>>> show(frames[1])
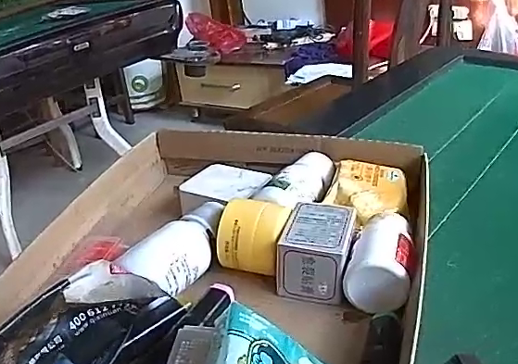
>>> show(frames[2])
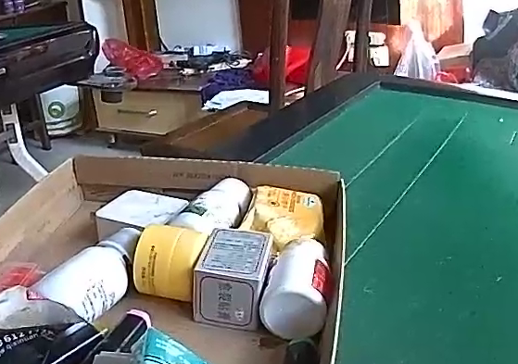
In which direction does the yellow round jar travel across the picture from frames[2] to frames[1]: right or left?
Right.

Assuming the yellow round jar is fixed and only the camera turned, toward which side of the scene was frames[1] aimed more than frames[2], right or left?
Left.

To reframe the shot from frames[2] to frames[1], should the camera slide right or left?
Left.

